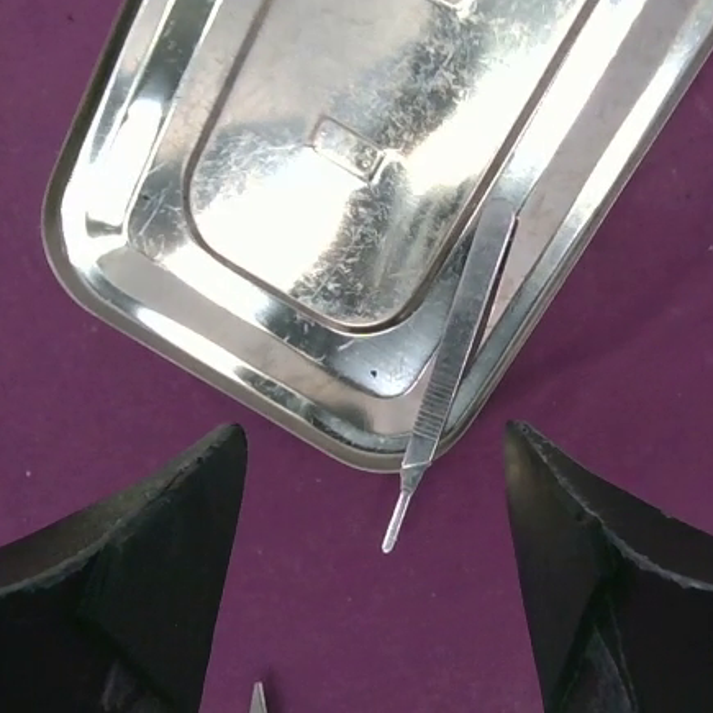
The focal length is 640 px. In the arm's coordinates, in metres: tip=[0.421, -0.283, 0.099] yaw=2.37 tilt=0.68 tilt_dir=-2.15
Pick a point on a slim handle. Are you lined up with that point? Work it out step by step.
Slim handle: at (458, 338)
Where the gripper would land if lowered straight down: (417, 356)
Error right in the picture ~ 0.014 m
Error up in the picture ~ 0.006 m
Picture right, in the arm's axes = (cos(yaw), sin(yaw)) = (cos(2.37), sin(2.37)) = (-0.717, 0.697)
Picture up, in the arm's axes = (-sin(yaw), cos(yaw)) = (-0.697, -0.717)
Move = error right * picture right + error up * picture up = 0.014 * (-0.717, 0.697) + 0.006 * (-0.697, -0.717) = (-0.014, 0.005) m
New position = tip + move = (0.421, -0.283) + (-0.014, 0.005) = (0.407, -0.278) m
Distance to move = sqrt((-0.014)**2 + 0.005**2) = 0.015 m
Lined up (within 0.02 m)? 0.015 < 0.02, so yes
